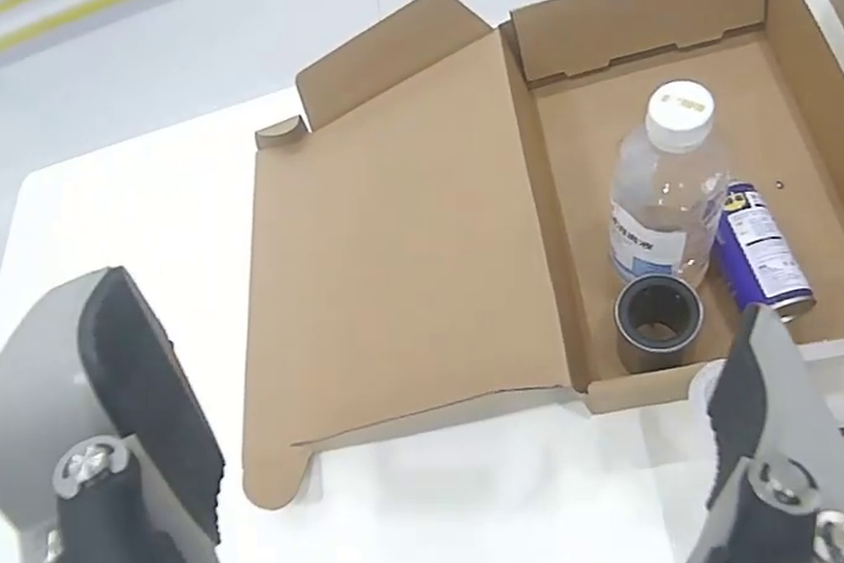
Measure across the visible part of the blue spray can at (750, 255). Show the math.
Actual span ≈ 4.3 cm
Endpoints: (722, 271), (784, 238)
Span in pixels = sqrt((784 - 722)^2 + (271 - 238)^2) = 70 px
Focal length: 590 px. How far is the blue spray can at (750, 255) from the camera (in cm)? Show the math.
Distance from the camera = focal length * actual span / span in pixels = 590 * 4.3 / 70 = 36.2 cm
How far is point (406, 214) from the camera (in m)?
0.468
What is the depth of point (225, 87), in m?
1.940
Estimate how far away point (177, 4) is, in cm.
223.0
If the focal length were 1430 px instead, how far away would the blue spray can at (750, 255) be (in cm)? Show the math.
Distance from the camera = focal length * actual span / span in pixels = 1430 * 4.3 / 70 = 87.8 cm
